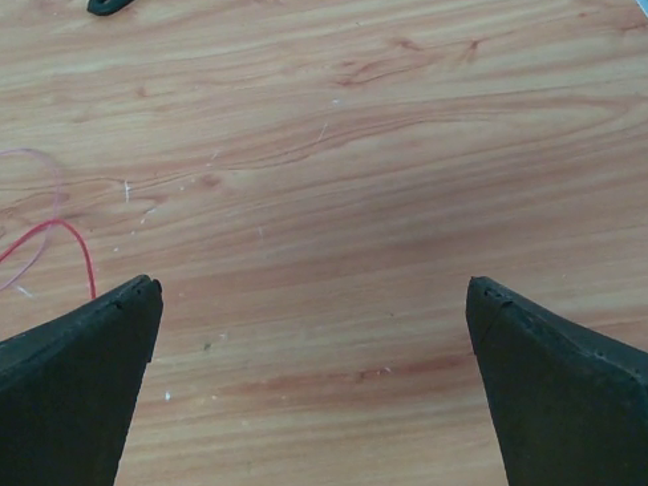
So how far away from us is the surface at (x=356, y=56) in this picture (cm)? The camera is 30.3 centimeters from the surface at (x=356, y=56).
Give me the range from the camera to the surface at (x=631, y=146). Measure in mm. Around 259 millimeters.
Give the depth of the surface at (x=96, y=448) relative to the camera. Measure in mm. The surface at (x=96, y=448) sits about 109 millimeters away.
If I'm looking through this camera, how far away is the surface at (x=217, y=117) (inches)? 11.6 inches or so.
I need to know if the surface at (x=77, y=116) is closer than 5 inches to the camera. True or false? False
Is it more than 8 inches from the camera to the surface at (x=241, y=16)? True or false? True
